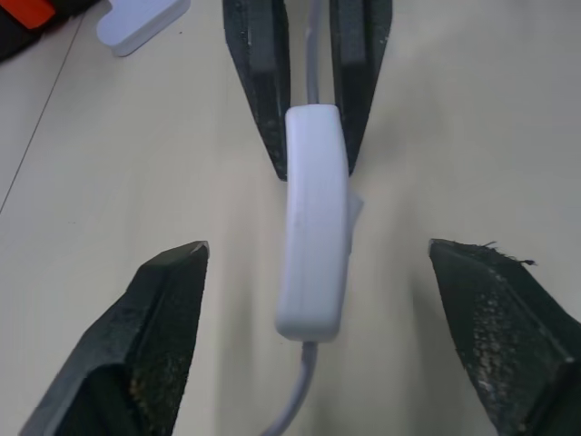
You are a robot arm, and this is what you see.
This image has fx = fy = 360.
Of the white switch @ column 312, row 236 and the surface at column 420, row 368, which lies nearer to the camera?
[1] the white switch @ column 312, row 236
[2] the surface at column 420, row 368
1
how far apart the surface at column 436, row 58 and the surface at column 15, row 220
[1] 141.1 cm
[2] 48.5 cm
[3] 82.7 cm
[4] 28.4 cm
4
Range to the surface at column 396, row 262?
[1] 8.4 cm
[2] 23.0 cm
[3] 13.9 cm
3
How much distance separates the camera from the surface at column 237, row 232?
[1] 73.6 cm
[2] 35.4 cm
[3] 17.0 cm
3
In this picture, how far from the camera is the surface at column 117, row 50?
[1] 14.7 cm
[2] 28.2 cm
2
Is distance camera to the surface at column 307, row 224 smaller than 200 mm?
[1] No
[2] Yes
2
